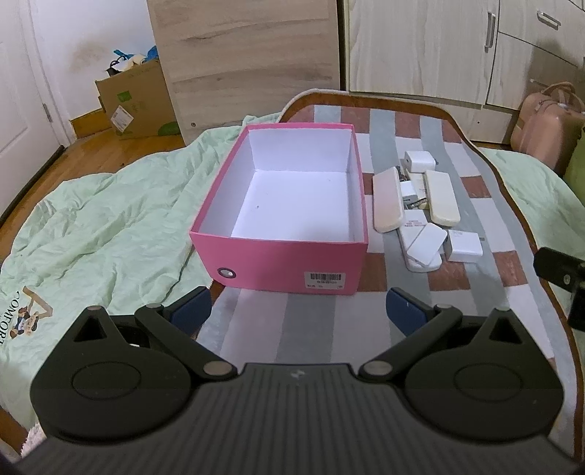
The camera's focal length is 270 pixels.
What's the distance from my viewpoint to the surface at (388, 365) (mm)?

62 mm.

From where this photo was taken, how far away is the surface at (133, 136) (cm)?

86.5 cm.

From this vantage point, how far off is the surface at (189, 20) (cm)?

46.5 cm.

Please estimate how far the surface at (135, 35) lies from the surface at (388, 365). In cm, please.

119.0 cm.

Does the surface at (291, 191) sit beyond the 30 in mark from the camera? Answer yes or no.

No.

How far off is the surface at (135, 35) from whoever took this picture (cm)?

70.8 cm.

